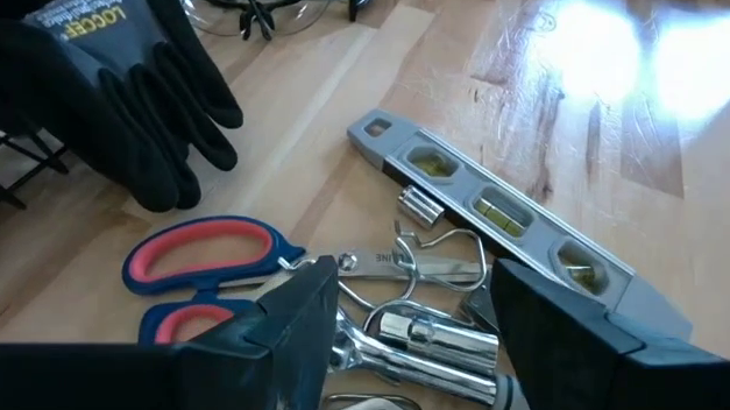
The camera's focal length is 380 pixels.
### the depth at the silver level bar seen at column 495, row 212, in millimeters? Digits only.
228

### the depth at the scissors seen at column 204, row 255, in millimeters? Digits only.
208

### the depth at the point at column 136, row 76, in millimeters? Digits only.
188

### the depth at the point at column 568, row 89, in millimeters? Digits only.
316

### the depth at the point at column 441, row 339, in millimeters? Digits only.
177

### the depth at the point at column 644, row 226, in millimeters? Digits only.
242

